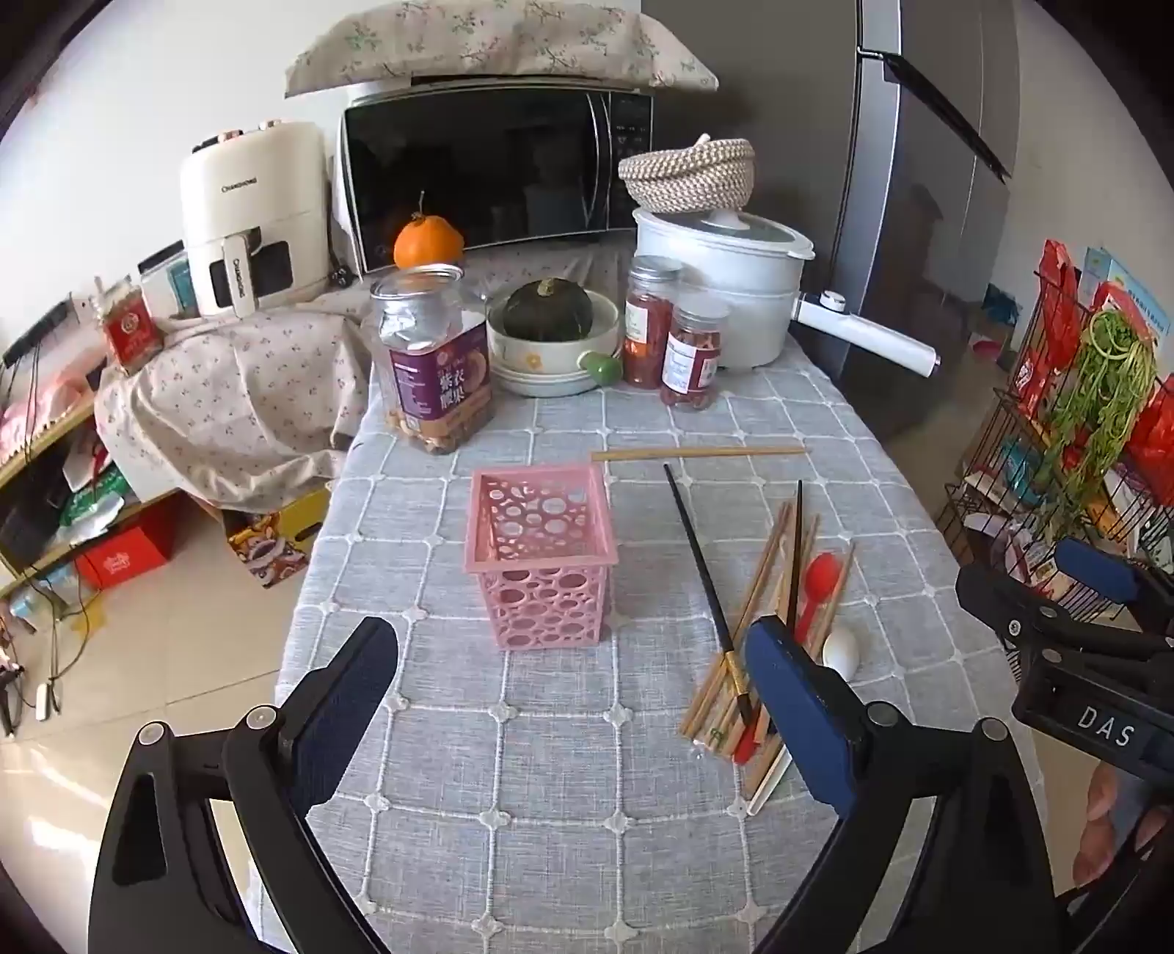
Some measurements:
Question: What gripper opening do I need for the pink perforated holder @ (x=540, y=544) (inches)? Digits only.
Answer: 3.1

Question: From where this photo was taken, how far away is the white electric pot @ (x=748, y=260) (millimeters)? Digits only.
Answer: 424

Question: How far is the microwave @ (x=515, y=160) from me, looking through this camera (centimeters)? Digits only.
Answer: 49.5

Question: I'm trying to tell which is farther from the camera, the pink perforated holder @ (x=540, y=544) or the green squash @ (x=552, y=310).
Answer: green squash

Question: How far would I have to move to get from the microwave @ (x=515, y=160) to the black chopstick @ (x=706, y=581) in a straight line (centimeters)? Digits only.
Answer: 58.4

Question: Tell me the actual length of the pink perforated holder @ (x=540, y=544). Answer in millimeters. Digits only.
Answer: 118

